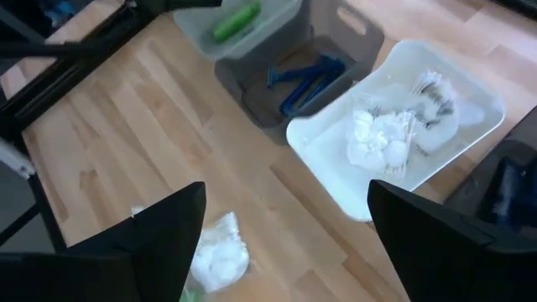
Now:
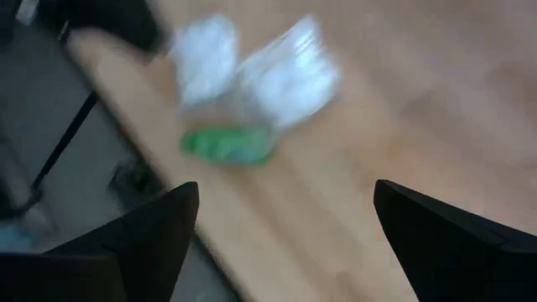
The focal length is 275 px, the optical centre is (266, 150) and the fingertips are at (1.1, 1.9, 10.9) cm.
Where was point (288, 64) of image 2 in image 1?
[224, 240]
